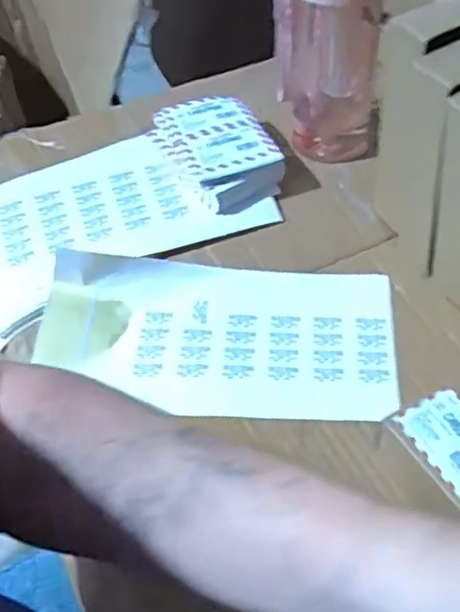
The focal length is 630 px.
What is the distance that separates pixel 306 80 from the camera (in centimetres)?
58.9

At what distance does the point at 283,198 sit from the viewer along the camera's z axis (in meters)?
0.570

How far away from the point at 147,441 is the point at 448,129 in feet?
0.894

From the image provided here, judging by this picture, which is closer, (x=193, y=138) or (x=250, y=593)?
(x=250, y=593)

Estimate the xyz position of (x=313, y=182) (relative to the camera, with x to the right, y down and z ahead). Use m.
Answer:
(0.075, -0.110, 0.570)

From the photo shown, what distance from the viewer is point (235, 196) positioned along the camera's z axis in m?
0.549

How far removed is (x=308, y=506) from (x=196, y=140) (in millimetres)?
412

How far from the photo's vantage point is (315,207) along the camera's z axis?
56.5 cm

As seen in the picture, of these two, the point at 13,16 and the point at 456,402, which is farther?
the point at 13,16

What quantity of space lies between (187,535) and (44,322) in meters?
0.286

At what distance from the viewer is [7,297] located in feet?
1.726

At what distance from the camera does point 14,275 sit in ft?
1.753

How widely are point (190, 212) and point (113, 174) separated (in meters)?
0.084

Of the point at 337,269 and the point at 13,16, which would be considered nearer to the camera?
the point at 337,269

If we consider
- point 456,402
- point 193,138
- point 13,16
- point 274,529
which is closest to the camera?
point 274,529

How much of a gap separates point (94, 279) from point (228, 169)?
0.144 meters

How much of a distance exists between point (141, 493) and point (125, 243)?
320 millimetres

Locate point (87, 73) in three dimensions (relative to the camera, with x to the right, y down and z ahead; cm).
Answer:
(-28.4, -46.6, 135.1)

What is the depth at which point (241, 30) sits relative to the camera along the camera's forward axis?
134.7cm

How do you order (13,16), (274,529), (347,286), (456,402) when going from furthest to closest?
(13,16)
(347,286)
(456,402)
(274,529)

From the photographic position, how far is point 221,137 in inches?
22.35

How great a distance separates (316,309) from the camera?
499 mm

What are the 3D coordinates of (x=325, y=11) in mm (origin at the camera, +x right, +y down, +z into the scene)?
(75, -227, 506)
